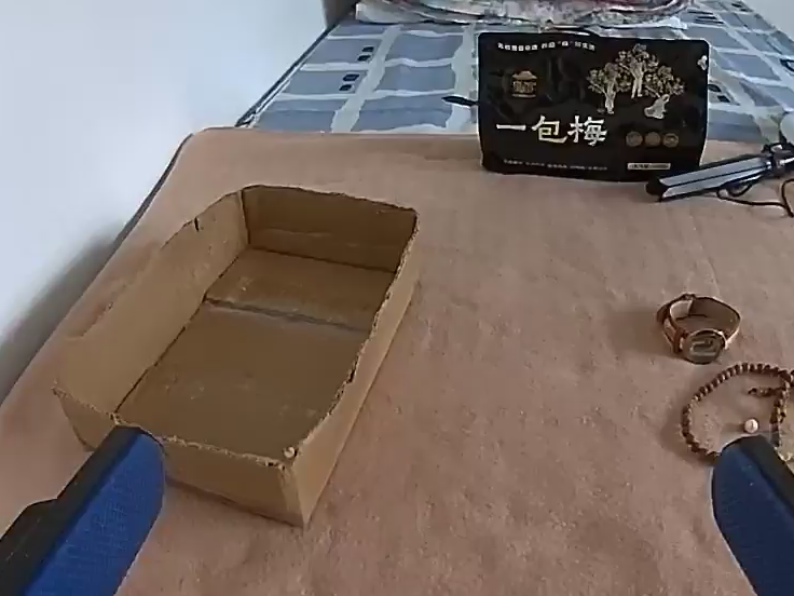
(1) Which side edge of the frame is the cardboard box at (245, 342) farthest from: right or left?
Solution: right
(2) Is a right pan the correct fix for the black snack bag at (563, 99) being off-centre?
Solution: yes
